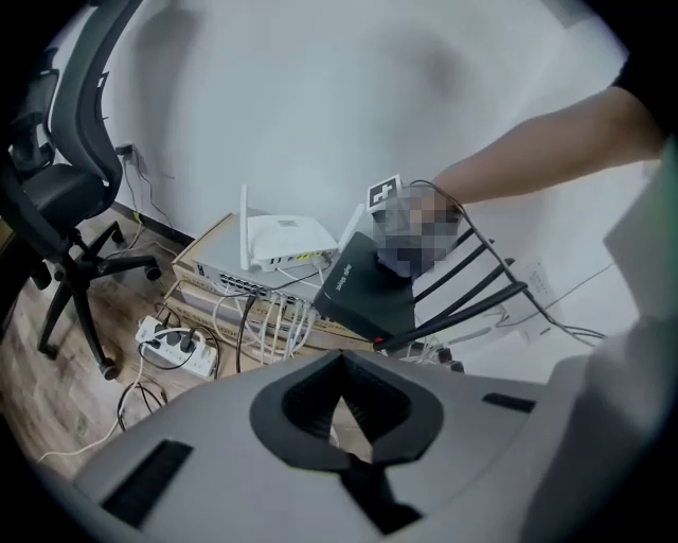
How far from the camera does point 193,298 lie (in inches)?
11.03

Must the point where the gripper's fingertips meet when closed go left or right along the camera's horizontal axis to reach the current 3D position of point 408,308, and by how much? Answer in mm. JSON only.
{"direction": "right", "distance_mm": 126}

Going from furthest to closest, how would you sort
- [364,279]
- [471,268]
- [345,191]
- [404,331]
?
[471,268]
[345,191]
[364,279]
[404,331]

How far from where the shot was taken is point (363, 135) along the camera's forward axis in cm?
29.8

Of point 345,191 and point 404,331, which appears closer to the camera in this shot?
point 404,331

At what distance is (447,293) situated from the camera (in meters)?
0.544

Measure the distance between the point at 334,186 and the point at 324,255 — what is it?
0.658 feet

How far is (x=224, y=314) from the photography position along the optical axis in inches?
12.36

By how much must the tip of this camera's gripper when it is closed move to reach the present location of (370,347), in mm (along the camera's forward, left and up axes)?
(304, -81, -158)

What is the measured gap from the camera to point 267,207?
43.3 centimetres

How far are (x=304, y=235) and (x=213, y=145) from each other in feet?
1.302

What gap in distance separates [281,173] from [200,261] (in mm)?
296

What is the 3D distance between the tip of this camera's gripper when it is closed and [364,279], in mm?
185

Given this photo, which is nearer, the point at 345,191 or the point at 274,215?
the point at 274,215

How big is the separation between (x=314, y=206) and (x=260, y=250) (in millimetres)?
247

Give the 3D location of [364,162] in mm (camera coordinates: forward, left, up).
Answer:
(340, -65, 261)

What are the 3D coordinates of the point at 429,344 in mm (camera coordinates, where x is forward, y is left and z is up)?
(644, -422, -338)

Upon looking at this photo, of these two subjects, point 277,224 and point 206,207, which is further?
point 206,207

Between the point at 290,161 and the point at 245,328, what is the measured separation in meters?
0.420

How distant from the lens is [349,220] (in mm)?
448

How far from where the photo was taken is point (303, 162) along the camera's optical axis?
1.153 ft

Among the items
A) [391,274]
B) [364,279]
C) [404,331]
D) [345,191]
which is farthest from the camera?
[345,191]

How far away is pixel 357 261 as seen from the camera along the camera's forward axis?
1.034 ft

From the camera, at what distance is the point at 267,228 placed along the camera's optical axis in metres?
0.282

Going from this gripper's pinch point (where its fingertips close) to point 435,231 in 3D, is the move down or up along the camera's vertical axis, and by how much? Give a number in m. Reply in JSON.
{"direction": "up", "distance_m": 0.124}

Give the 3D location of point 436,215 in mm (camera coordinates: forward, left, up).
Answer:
(246, -173, 97)

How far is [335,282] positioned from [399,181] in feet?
0.645
